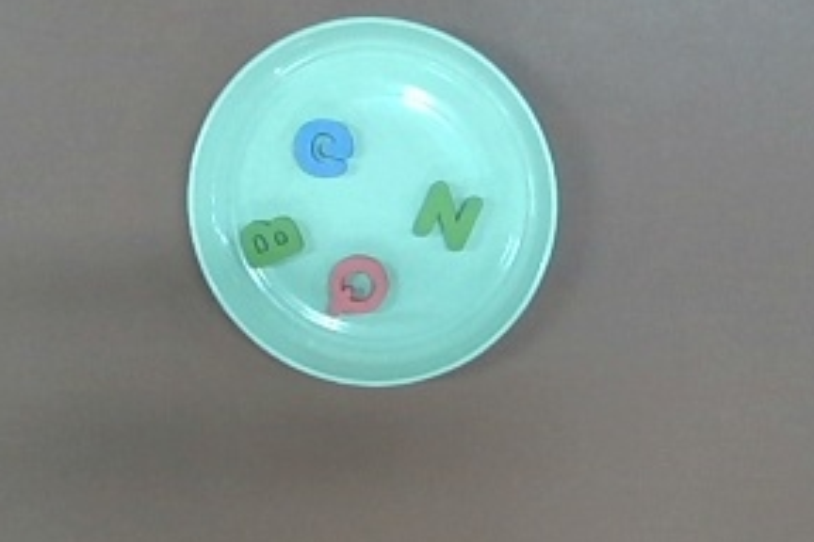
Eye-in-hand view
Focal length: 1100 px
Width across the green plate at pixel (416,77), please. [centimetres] The green plate at pixel (416,77): about 19.9 centimetres.
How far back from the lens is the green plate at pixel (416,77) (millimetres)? Looks like 594 millimetres.
